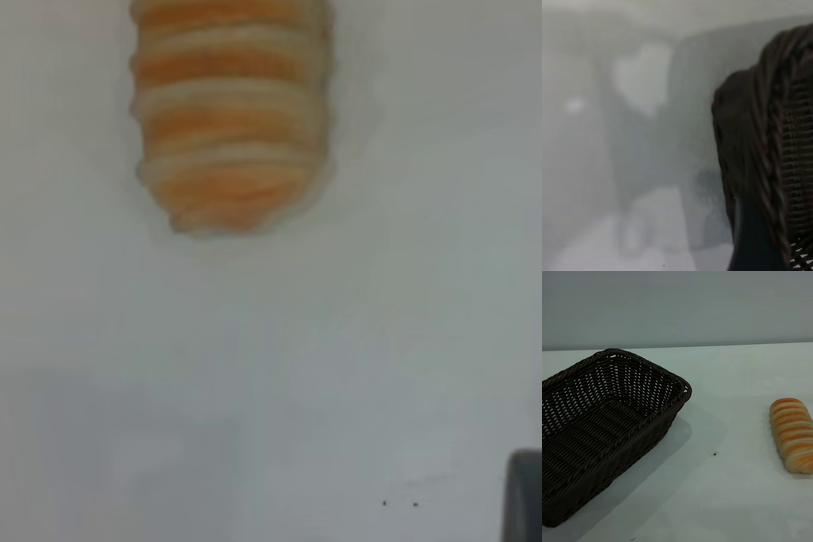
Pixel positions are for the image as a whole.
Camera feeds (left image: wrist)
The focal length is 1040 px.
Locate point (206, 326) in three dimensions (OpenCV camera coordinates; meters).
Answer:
(-0.022, 0.019, 0.349)

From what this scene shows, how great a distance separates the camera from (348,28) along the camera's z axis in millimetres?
356

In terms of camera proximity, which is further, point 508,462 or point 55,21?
point 55,21

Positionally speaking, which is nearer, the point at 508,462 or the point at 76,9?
the point at 508,462

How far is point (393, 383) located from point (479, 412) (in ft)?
0.093

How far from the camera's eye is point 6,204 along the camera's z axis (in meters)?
0.370

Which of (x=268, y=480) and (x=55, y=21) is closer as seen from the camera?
(x=268, y=480)

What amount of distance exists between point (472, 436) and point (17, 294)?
0.161 metres

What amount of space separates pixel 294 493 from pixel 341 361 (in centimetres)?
4.5

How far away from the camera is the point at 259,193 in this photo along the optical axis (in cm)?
31.9

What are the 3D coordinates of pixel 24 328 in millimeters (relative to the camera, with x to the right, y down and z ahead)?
(-84, 20, 361)

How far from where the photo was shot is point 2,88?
37.7 cm

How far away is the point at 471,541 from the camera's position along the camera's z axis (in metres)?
0.322

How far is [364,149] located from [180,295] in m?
0.079

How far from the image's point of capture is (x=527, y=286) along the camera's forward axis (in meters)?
0.331

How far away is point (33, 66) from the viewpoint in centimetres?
37.6

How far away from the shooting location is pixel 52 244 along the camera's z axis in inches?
14.33

